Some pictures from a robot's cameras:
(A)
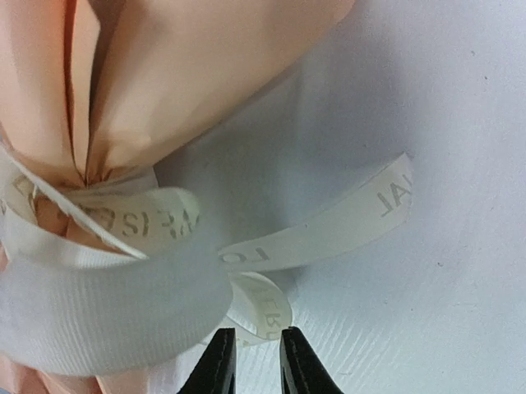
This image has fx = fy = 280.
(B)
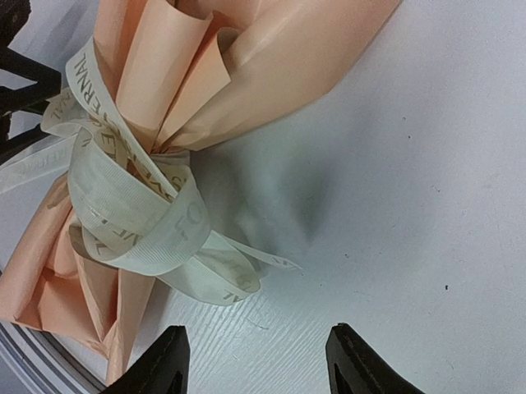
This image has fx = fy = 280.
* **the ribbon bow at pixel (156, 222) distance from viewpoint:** 4.7 inches.
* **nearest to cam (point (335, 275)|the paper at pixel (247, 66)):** The paper at pixel (247, 66).
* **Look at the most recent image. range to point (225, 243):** 6.8 inches.
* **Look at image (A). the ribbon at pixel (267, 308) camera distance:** 4.9 inches.
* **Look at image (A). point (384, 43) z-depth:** 4.1 inches.
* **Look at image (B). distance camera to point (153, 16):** 3.5 inches.
